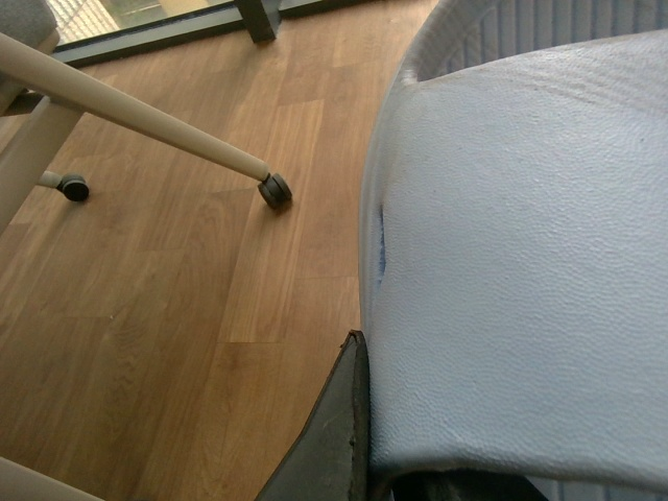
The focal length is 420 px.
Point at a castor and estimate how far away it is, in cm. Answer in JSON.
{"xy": [273, 190], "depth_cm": 69.3}
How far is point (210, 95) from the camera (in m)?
0.925
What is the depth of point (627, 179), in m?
0.062
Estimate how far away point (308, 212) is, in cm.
70.2
